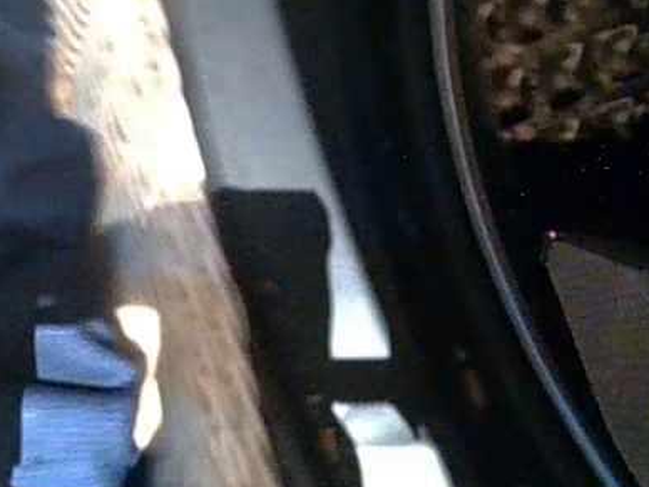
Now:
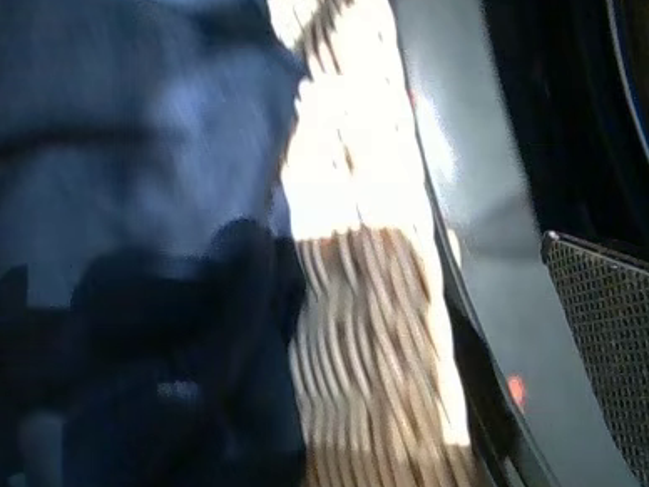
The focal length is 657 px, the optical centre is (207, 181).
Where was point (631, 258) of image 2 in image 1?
on the gripper
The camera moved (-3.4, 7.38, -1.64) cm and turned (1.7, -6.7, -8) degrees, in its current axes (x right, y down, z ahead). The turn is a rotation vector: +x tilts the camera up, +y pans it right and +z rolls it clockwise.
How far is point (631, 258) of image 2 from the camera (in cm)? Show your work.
Same point in image 1: it moves with the camera, so can't triangulate
Depth ≈ 8.7 cm
